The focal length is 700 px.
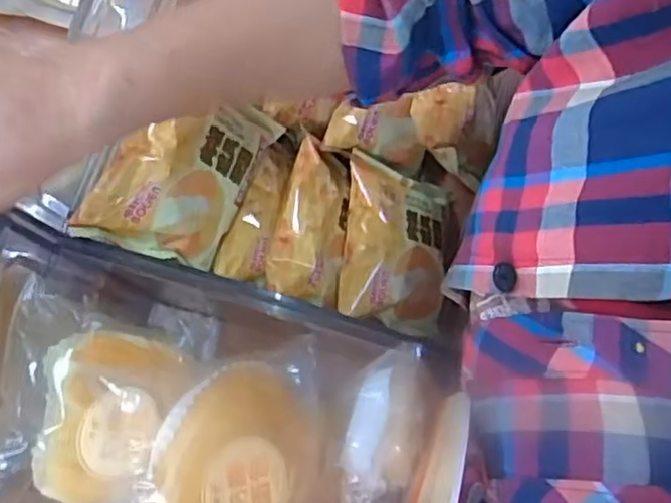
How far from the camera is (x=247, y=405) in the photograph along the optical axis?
1.266ft

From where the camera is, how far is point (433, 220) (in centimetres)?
53.1

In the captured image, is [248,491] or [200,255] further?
[200,255]

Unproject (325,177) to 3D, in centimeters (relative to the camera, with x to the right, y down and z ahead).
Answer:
(-0.7, -5.4, 50.4)

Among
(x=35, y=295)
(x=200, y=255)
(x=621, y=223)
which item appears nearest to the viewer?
(x=621, y=223)

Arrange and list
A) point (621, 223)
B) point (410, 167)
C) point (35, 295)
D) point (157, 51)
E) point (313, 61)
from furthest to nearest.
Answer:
point (410, 167) > point (35, 295) > point (313, 61) > point (157, 51) > point (621, 223)

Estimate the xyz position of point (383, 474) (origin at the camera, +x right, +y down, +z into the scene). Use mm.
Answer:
(28, 131, 407)

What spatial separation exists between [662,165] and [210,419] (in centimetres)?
25.4

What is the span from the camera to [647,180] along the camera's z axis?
0.242 m

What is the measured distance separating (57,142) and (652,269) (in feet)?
0.755

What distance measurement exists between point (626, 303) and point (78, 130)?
0.727 feet

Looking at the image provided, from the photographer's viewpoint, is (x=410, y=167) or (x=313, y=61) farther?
(x=410, y=167)

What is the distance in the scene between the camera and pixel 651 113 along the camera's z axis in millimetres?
247

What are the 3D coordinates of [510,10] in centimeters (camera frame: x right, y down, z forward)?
(8.0, -11.0, 31.8)

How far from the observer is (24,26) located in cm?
51.1

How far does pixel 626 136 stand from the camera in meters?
0.254

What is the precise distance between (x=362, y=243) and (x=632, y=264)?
0.267 m

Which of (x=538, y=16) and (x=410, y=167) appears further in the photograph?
(x=410, y=167)

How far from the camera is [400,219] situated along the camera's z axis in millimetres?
507

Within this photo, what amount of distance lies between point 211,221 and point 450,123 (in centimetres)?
18.2

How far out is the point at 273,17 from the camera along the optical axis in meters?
0.322

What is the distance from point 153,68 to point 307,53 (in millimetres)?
76

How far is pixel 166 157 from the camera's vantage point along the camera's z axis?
41.2 centimetres
